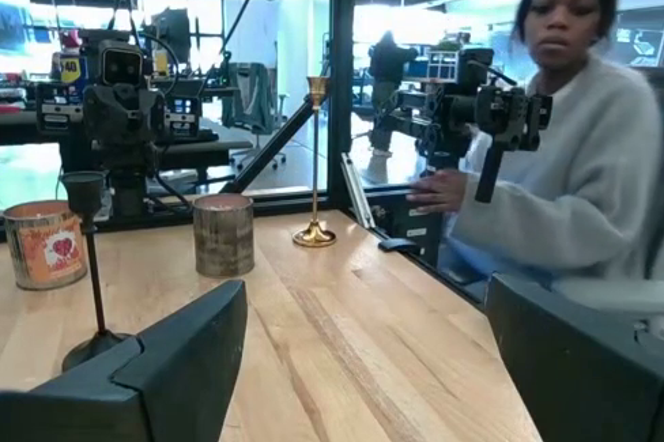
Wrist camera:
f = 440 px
Input: Do you know how far the fingertips are from the black holder at <83, 182>, in centimetres? A rough figure will do. Reply in plain English.
Output: I'd put it at 30 cm.
